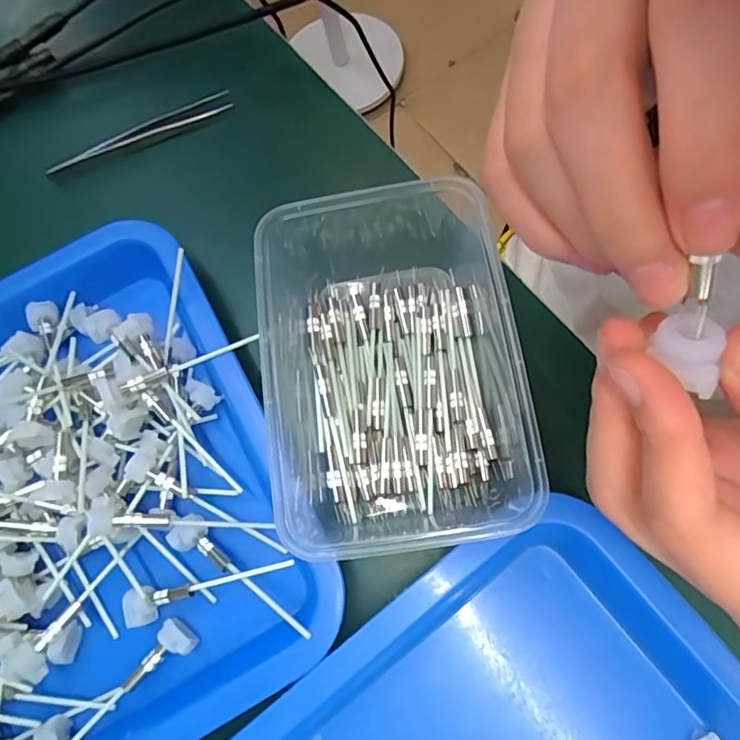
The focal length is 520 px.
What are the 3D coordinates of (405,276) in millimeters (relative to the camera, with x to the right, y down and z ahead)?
(21, -55, 302)

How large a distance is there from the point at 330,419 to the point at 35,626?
0.599 ft

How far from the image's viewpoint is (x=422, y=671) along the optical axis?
0.818 feet

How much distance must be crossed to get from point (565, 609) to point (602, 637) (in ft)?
0.068

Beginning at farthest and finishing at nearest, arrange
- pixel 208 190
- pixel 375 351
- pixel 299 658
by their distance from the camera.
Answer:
pixel 208 190 → pixel 375 351 → pixel 299 658

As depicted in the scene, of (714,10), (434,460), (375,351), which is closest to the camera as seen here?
(714,10)

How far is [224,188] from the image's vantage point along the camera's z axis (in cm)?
36.6

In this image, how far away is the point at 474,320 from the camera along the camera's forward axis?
282 millimetres

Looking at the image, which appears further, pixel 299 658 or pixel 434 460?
pixel 434 460

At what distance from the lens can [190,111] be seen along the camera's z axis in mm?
355

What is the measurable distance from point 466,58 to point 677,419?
1435 millimetres

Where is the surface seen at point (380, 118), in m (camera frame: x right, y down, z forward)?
(0.028, -0.606, 1.255)

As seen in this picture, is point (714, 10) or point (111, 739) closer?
point (714, 10)

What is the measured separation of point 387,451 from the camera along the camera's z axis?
268 mm

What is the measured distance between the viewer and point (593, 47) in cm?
9.4

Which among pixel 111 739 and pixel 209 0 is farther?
pixel 209 0

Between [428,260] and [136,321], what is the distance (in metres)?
0.176

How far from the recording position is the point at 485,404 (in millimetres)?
270

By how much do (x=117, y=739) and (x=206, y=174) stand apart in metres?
0.330

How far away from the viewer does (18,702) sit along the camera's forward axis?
10.29 inches

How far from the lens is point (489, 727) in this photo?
241 mm

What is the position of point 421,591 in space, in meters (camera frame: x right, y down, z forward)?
(0.024, 0.100, 0.235)

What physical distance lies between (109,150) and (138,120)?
72mm
